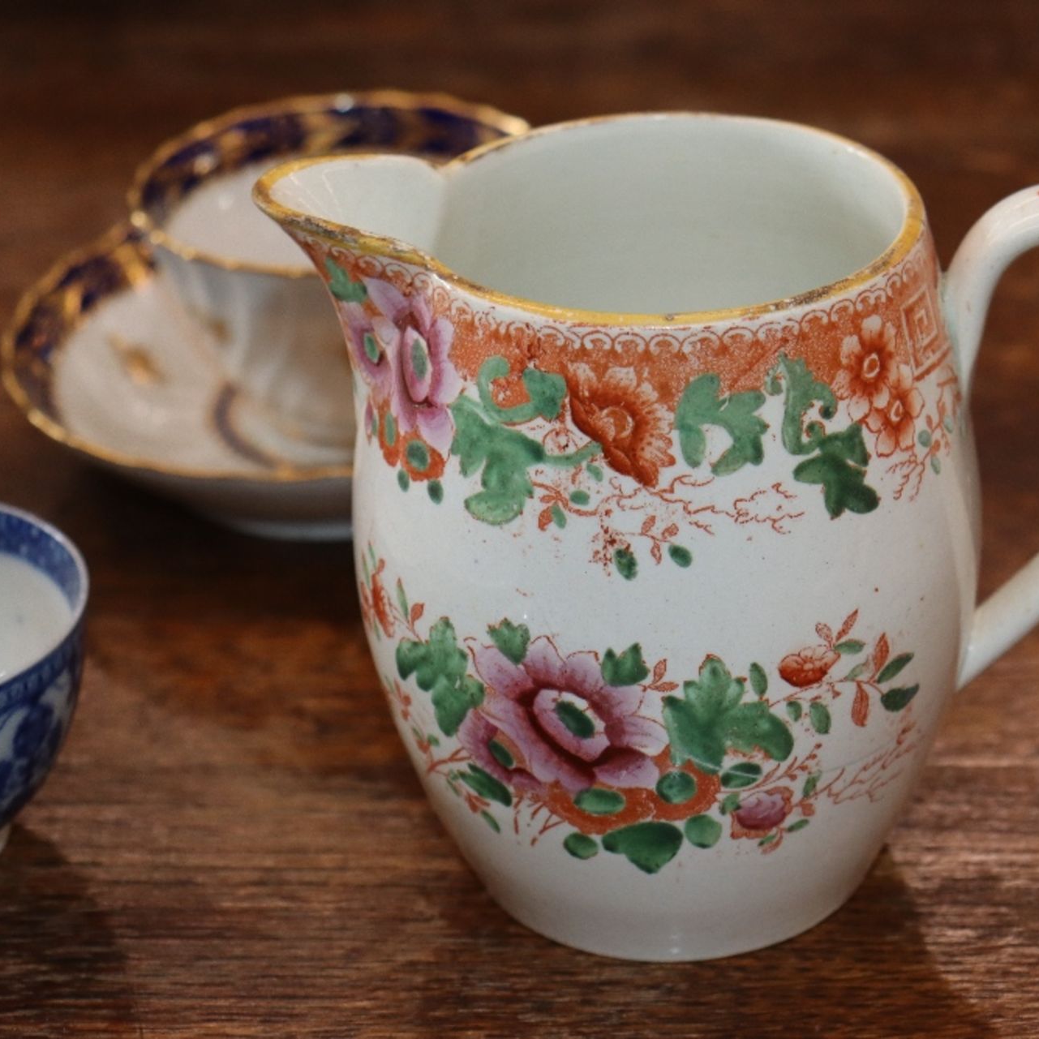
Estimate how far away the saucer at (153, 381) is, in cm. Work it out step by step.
Edge pixels: (79, 248), (343, 540)
Actual size ≈ 8.7 cm
Size in the image = √((343 − 79)² + (540 − 248)²) = 394 px
Focal length ≈ 3850 px
Distance from the camera = focal length × actual size / size in the image = 3850 × 8.7 / 394 = 85.0 cm
